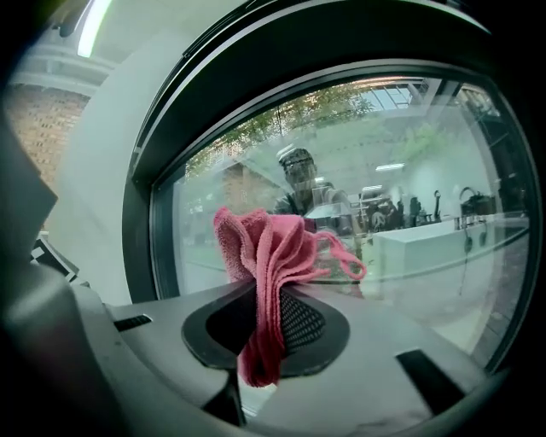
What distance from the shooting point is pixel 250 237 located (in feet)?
0.34

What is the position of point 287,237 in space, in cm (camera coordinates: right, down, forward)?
(1.3, 1.7, 10.2)

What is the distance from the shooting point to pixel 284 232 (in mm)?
103

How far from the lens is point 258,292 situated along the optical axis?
9.1cm

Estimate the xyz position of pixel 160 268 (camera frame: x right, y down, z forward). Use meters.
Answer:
(-0.388, 0.184, 0.355)

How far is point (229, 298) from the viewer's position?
7.0 centimetres

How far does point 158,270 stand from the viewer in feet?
1.13

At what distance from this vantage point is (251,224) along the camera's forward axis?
102mm

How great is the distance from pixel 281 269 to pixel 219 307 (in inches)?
2.12

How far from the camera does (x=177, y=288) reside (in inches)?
15.47

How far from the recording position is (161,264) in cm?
36.1

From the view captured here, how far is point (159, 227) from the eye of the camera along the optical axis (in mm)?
373

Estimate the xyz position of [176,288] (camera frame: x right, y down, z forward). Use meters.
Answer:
(-0.360, 0.274, 0.389)
